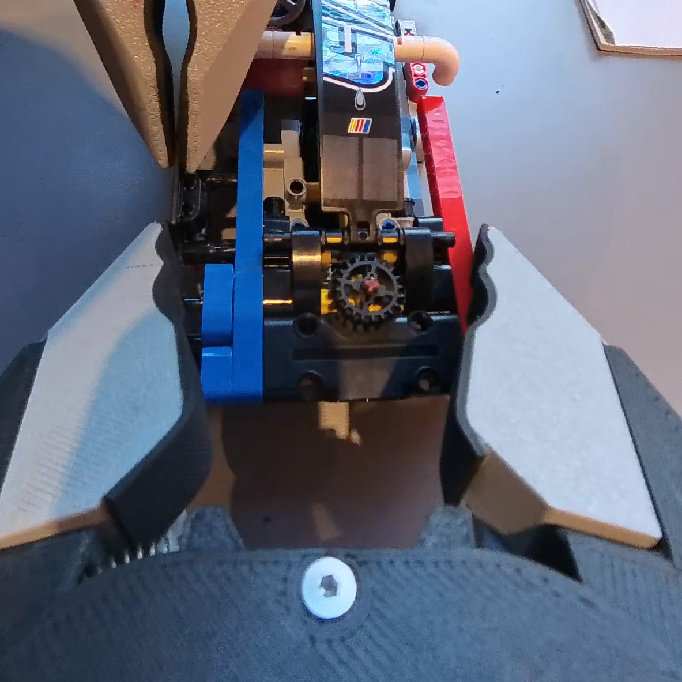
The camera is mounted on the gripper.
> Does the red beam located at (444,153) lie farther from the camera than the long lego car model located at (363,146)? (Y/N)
Y
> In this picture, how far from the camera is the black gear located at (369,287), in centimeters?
Roughly 12.3cm
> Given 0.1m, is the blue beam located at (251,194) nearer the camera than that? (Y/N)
N
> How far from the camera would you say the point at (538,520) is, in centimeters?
Roughly 6.7cm
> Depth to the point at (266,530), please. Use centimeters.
Roughly 16.2cm
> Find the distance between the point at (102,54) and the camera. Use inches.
Roughly 4.1in
